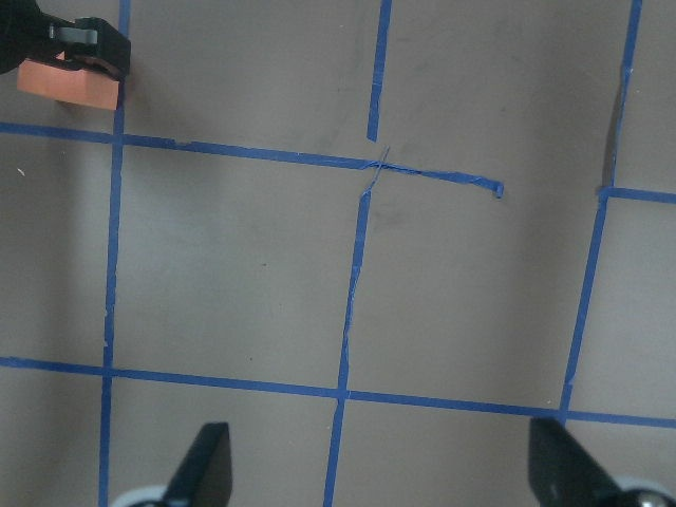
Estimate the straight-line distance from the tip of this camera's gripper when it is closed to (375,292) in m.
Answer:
0.333

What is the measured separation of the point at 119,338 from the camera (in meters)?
0.495

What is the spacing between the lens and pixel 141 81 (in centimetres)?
45.8

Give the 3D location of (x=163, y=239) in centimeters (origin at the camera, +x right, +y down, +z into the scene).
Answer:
(-17.3, -1.6, 48.0)

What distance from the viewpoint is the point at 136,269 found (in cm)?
48.4

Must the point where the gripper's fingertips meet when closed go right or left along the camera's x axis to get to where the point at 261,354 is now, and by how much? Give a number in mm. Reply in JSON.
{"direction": "left", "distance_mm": 92}

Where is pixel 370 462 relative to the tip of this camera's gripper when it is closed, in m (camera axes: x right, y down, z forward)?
(0.020, 0.161, 0.358)

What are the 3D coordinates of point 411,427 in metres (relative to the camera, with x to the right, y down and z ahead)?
(0.075, 0.180, 0.514)

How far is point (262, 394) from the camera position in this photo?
0.506m

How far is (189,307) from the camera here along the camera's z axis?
0.491m

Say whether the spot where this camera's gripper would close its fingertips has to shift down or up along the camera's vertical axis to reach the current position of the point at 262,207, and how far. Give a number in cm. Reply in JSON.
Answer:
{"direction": "up", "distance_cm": 10.4}

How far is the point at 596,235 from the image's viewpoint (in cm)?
48.7

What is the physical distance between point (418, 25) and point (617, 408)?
17.23 inches

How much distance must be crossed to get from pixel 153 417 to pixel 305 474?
0.558 ft

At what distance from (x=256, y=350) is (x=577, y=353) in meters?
0.330

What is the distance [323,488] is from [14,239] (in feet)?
1.324

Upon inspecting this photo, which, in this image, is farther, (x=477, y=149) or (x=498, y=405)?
(x=498, y=405)

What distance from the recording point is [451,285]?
49.2 centimetres

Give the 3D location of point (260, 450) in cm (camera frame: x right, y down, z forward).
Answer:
(-8.3, 20.5, 51.5)

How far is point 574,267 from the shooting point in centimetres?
49.2

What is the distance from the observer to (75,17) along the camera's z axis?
0.450 meters

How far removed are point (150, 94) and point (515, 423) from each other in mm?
492

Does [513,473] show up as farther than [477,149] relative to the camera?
Yes

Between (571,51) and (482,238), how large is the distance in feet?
0.634

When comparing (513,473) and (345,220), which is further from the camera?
(513,473)
